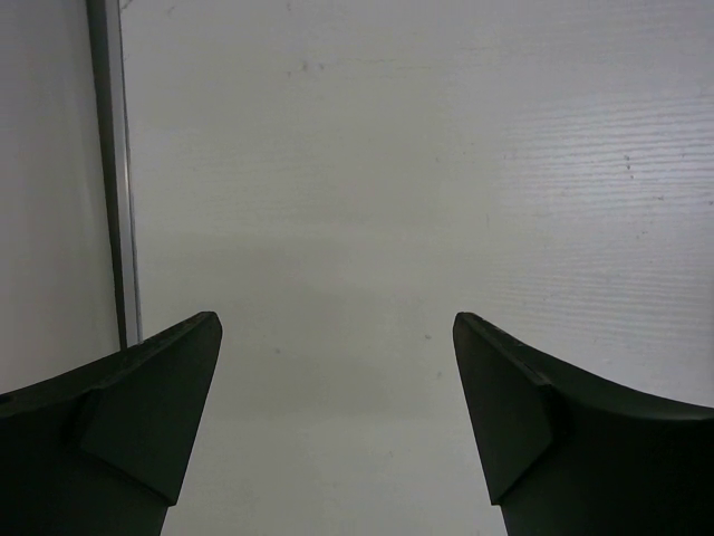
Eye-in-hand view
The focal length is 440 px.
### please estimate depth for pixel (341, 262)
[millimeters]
Approximately 270 mm

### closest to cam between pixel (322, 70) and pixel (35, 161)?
Pixel (322, 70)

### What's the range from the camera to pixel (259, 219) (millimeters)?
Approximately 278 mm

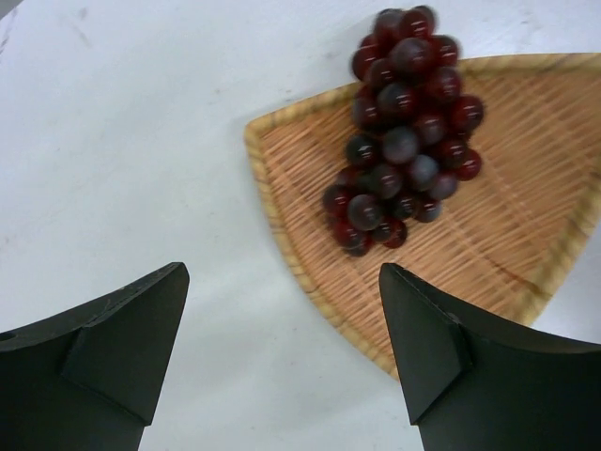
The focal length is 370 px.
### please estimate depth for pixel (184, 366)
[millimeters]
Approximately 313 mm

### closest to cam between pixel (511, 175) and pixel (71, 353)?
Pixel (71, 353)

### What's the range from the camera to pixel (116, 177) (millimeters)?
Approximately 315 mm

